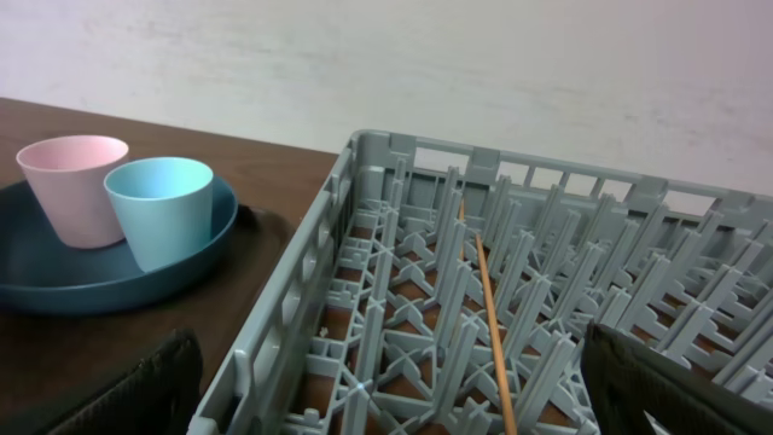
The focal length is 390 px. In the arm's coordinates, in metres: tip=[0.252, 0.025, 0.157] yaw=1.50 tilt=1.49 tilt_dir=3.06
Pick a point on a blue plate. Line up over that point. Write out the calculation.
Blue plate: pixel (81, 270)
Going straight down, the gripper lands: below the picture
Offset right in the picture ≈ -0.239 m
Offset up in the picture ≈ 0.195 m
Picture right, in the arm's axes = (cos(yaw), sin(yaw)) = (cos(1.50), sin(1.50)) = (0.071, 0.997)
Picture up, in the arm's axes = (-sin(yaw), cos(yaw)) = (-0.997, 0.071)
Move = offset right × picture right + offset up × picture up = -0.239 × (0.071, 0.997) + 0.195 × (-0.997, 0.071) = (-0.211, -0.224) m
New position = tip + move = (0.252, 0.025) + (-0.211, -0.224) = (0.041, -0.199) m
Distance to move = √((-0.211)² + (-0.224)²) = 0.308 m
Already lined up (within 0.02 m)? 0.308 ≥ 0.02, so no
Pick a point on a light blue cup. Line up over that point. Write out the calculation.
Light blue cup: pixel (160, 222)
Going straight down, the gripper lands: below the picture
Offset right in the picture ≈ -0.157 m
Offset up in the picture ≈ 0.182 m
Picture right, in the arm's axes = (cos(yaw), sin(yaw)) = (cos(1.50), sin(1.50)) = (0.071, 0.997)
Picture up, in the arm's axes = (-sin(yaw), cos(yaw)) = (-0.997, 0.071)
Move = offset right × picture right + offset up × picture up = -0.157 × (0.071, 0.997) + 0.182 × (-0.997, 0.071) = (-0.193, -0.144) m
New position = tip + move = (0.252, 0.025) + (-0.193, -0.144) = (0.059, -0.119) m
Distance to move = √((-0.193)² + (-0.144)²) = 0.241 m
Already lined up (within 0.02 m)? 0.241 ≥ 0.02, so no
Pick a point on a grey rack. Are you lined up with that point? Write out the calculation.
Grey rack: pixel (626, 264)
Going straight down, the gripper lands: below the picture
Offset right in the picture ≈ 0.283 m
Offset up in the picture ≈ 0.286 m
Picture right, in the arm's axes = (cos(yaw), sin(yaw)) = (cos(1.50), sin(1.50)) = (0.071, 0.997)
Picture up, in the arm's axes = (-sin(yaw), cos(yaw)) = (-0.997, 0.071)
Move = offset right × picture right + offset up × picture up = 0.283 × (0.071, 0.997) + 0.286 × (-0.997, 0.071) = (-0.265, 0.302) m
New position = tip + move = (0.252, 0.025) + (-0.265, 0.302) = (-0.013, 0.327) m
Distance to move = √((-0.265)² + 0.302²) = 0.402 m
Lined up (within 0.02 m)? 0.402 ≥ 0.02, so no
